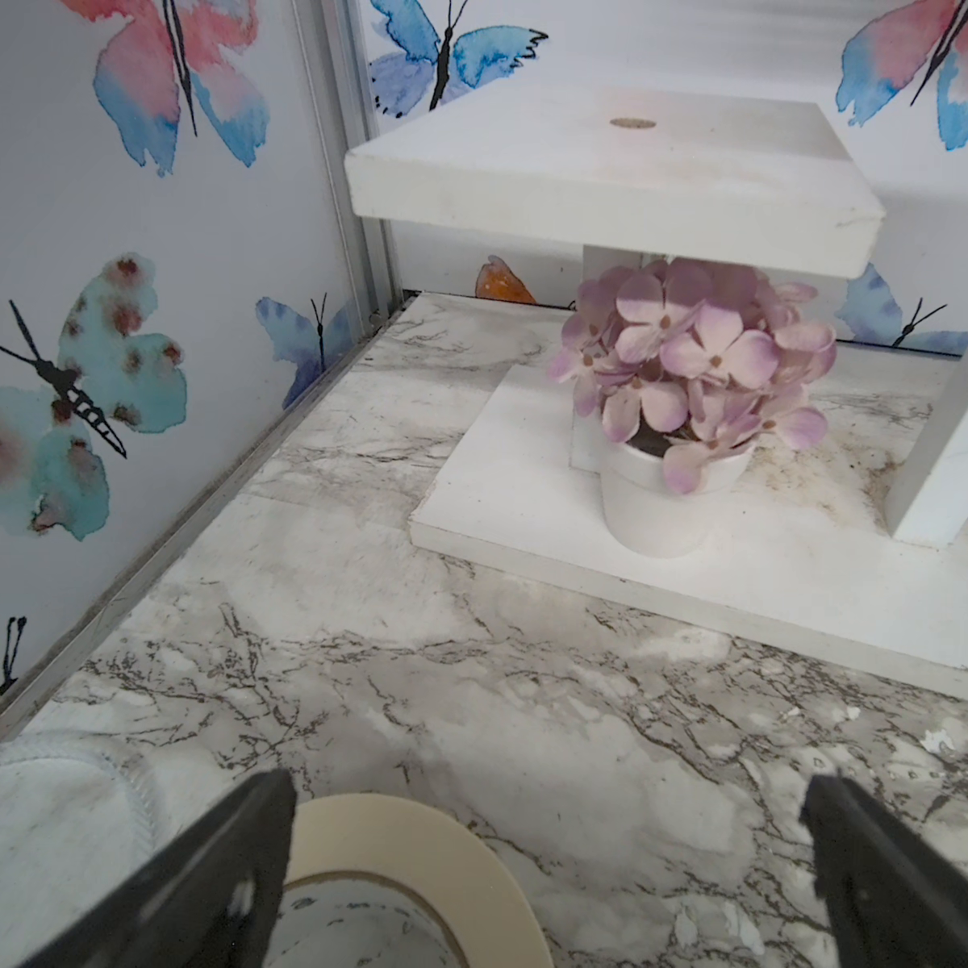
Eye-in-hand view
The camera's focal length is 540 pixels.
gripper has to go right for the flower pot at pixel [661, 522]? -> yes
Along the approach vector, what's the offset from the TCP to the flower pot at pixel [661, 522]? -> 13.5 centimeters
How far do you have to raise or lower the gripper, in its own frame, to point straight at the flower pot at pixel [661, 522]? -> 2.5 centimeters down
